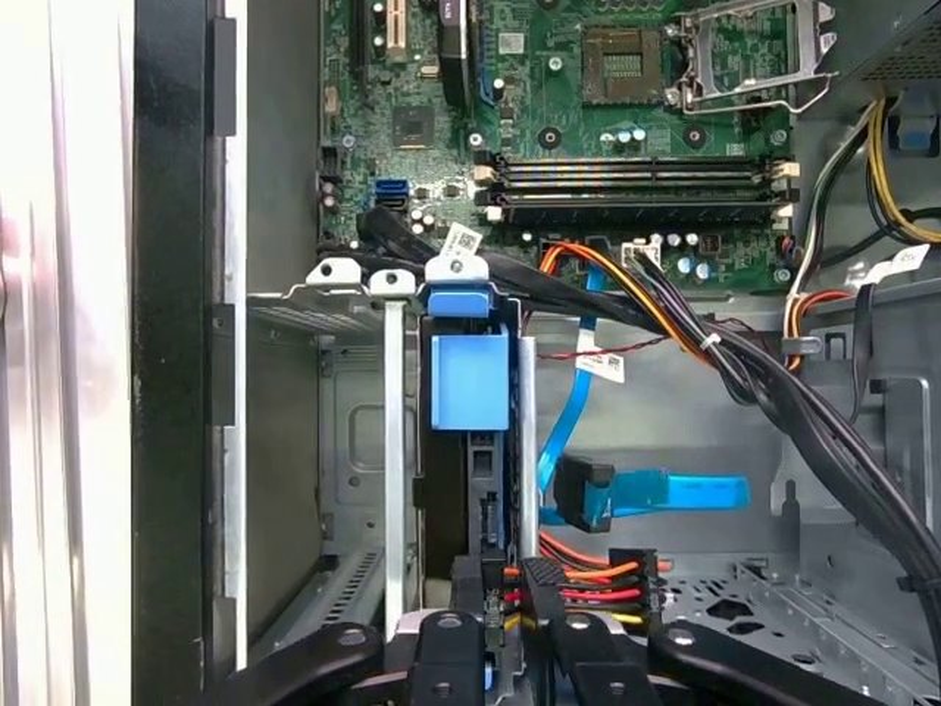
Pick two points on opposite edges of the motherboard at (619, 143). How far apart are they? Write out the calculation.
True span ≈ 24.0 cm
Endpoints: (324, 137), (789, 148)
Apparent span = √((789 − 324)² + (148 − 137)²) = 465 px
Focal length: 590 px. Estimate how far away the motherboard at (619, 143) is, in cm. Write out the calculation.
Depth = focal length × true span / apparent span = 590 × 24.0 / 465 = 30.5 cm
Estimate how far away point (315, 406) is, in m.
0.303
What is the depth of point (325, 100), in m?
0.302
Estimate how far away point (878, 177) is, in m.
0.272
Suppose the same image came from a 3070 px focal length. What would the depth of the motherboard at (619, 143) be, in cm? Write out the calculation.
Depth = focal length × true span / apparent span = 3070 × 24.0 / 465 = 158.5 cm
